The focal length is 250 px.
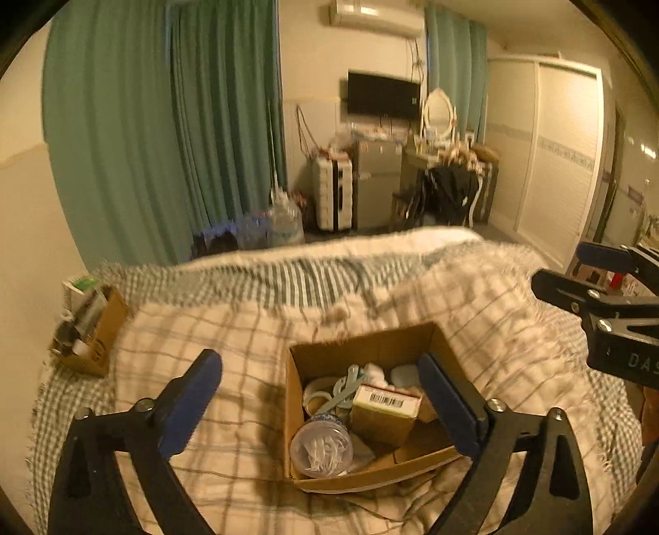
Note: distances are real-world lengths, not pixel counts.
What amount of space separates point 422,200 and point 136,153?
1718mm

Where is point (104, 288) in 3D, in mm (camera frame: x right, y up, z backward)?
(-506, -15, -437)

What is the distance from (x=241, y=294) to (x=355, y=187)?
171.8 centimetres

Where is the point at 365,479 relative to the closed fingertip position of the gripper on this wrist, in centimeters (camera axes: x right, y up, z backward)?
(4.6, -16.1, -6.1)

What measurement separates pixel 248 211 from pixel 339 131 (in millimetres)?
1133

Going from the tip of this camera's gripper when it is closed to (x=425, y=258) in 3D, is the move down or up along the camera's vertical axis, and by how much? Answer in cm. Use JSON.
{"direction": "up", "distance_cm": 9.3}

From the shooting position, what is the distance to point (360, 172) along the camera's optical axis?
1866mm

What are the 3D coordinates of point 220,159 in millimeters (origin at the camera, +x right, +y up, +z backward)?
(-892, 1099, -1972)

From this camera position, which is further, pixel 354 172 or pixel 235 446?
pixel 354 172

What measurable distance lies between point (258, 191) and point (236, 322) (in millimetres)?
2064

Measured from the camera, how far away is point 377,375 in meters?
0.347

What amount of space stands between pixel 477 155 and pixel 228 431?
2931 millimetres

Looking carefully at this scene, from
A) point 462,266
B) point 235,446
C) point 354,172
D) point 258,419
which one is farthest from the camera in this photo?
point 354,172

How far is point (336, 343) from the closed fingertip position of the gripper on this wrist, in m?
0.213

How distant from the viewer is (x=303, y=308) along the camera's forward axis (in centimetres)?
49.2

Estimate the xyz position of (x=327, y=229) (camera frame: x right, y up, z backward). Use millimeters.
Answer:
(64, 438, -2105)

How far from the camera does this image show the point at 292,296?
511 mm

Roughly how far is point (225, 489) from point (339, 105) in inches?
96.01

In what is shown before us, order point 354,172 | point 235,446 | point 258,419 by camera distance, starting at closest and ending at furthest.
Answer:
point 235,446, point 258,419, point 354,172

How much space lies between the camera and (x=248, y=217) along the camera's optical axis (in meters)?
2.179

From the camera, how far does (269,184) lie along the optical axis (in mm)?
2195

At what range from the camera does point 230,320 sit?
1.402 ft

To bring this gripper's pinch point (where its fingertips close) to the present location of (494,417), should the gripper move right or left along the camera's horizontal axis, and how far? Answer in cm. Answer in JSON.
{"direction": "right", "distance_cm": 5.9}

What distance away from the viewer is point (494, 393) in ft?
0.933

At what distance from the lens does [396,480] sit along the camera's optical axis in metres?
0.215

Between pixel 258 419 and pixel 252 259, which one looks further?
pixel 252 259

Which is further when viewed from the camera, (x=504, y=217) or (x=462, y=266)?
(x=504, y=217)
